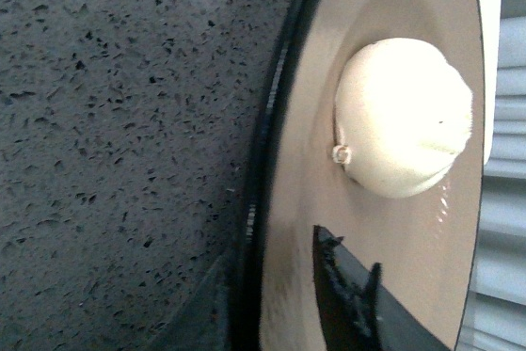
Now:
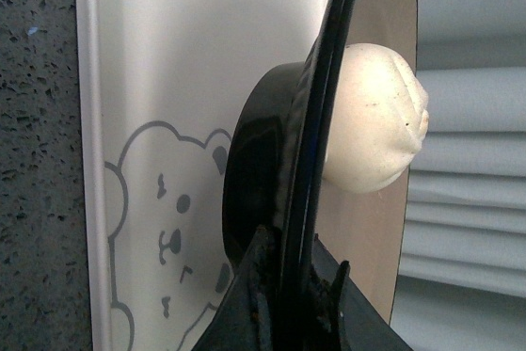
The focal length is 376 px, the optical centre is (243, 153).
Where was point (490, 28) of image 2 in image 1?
out of view
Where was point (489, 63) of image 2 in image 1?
out of view
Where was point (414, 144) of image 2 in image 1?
moved
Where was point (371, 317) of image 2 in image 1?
on the gripper
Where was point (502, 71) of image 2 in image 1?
out of view
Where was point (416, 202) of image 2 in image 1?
out of view
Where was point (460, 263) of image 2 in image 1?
out of view
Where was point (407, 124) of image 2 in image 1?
moved
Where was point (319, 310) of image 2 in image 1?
on the gripper
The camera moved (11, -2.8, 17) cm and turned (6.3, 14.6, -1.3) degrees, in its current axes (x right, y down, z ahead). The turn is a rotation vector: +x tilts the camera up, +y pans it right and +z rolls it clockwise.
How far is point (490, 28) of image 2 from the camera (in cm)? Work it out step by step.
In image 1: out of view, so can't triangulate
Depth by eye ≈ 34.4 cm
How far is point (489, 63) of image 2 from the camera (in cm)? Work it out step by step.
In image 1: out of view, so can't triangulate
Depth by eye ≈ 35.9 cm
